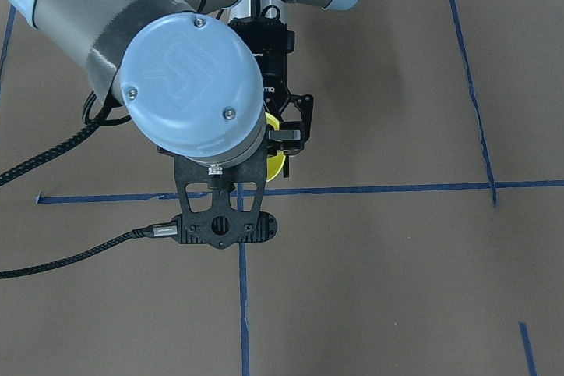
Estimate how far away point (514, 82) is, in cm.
93.6
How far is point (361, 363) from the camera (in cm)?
74.6
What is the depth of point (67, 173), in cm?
83.7
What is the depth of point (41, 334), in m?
0.744
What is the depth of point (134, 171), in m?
0.843
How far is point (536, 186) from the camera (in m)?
0.857
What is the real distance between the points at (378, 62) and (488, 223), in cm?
32.3
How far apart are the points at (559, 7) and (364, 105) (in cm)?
43.8
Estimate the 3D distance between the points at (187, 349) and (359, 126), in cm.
43.0
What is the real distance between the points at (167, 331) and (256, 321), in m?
0.126
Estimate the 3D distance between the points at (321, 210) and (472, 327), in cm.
27.0
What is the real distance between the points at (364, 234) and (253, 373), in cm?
25.3
